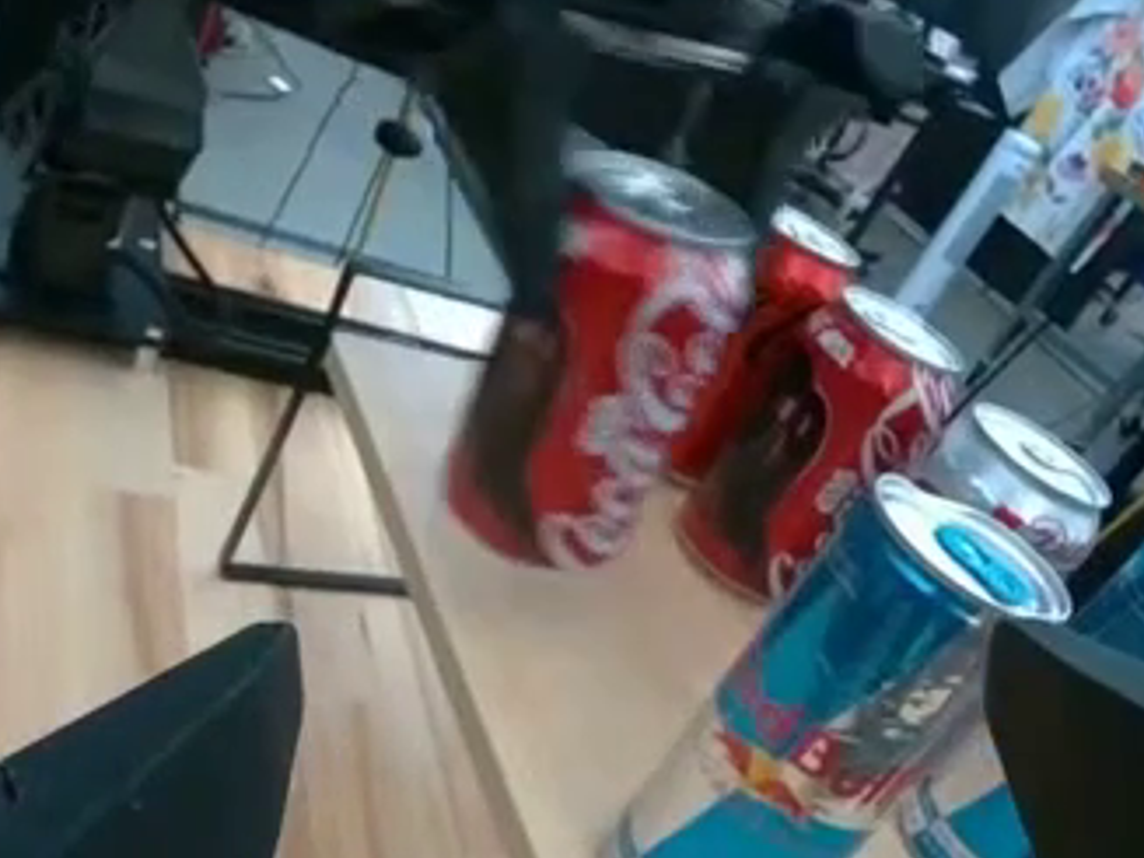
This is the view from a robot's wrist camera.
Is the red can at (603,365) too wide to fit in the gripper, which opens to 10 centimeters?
No

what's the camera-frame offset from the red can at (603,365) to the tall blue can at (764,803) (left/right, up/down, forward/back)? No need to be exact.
4 centimeters to the right / 11 centimeters down / 4 centimeters back

